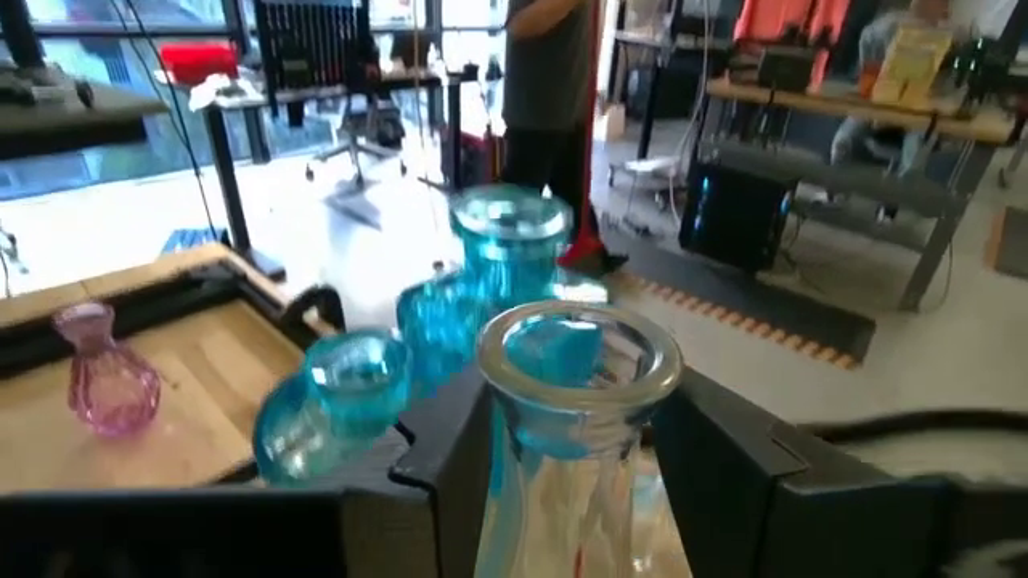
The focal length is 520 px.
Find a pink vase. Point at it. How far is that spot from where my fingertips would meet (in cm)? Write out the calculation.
Where the fingertips would meet: pixel (575, 377), depth ≈ 10.9 cm
Pink vase: pixel (116, 382), depth ≈ 41.7 cm
Ahead = object depth - fingertip depth = 41.7 - 10.9 = 30.8 cm
Right of the fingertips ≈ -34.1 cm
Down from the fingertips ≈ 5.8 cm
Distance = sqrt(ahead^2 + right^2 + down^2) = sqrt(30.8^2 + (-34.1)^2 + 5.8^2) = 46.3 cm
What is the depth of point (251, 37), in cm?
323.1
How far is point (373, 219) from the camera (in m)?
3.036
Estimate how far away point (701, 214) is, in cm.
276.6
